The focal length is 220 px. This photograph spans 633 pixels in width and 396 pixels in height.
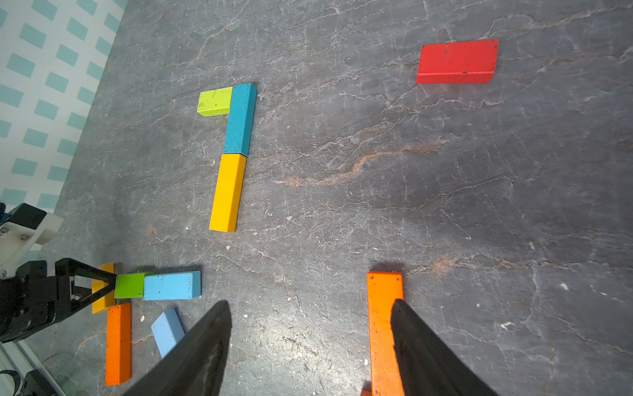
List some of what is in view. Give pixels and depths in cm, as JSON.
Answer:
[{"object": "orange bar", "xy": [384, 309], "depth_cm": 18.7}]

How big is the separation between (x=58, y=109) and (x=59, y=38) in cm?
13.9

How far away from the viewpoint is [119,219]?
0.36 metres

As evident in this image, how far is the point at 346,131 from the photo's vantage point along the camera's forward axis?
24.4 cm

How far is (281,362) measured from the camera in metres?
0.23

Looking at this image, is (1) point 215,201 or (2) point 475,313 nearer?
(2) point 475,313

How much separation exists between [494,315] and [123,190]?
51.3cm

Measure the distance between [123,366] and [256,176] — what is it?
11.51 inches

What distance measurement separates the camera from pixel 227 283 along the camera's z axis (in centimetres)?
26.6

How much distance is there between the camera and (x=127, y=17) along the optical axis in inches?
19.08

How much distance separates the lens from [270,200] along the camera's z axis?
0.868 feet

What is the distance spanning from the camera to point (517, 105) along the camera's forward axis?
0.19 metres

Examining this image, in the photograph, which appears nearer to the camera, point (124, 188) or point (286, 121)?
point (286, 121)

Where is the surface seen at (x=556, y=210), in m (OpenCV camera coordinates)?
(0.188, 0.014, 0.169)

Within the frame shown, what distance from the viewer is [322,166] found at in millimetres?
247

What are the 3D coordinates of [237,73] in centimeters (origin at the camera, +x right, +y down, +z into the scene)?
(-10.7, -16.0, 32.2)

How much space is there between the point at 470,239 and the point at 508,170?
0.06 meters

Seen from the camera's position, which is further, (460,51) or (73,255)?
(73,255)
